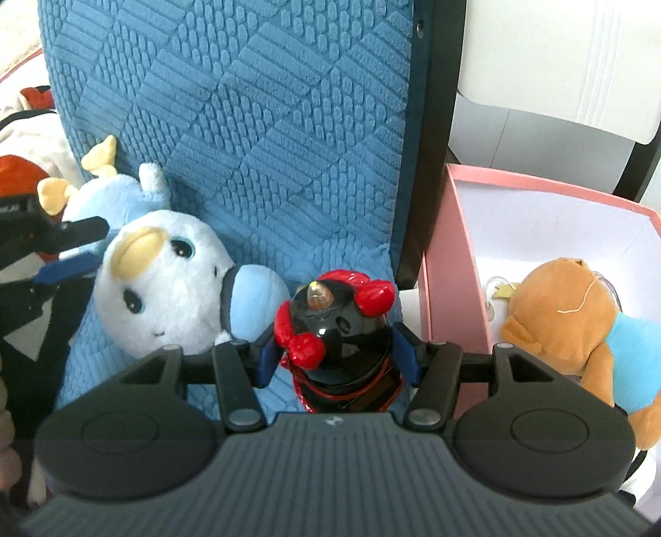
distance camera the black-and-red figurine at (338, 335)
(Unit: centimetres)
I'd estimate 11.2 cm.
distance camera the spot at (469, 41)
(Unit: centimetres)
I'd estimate 13.1 cm.
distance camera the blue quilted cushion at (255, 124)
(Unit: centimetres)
I'd estimate 21.6 cm.
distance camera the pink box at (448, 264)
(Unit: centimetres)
I'd estimate 21.2 cm.
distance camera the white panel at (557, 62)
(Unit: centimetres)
I'd estimate 12.7 cm.
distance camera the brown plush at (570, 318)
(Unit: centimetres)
I'd estimate 17.8 cm.
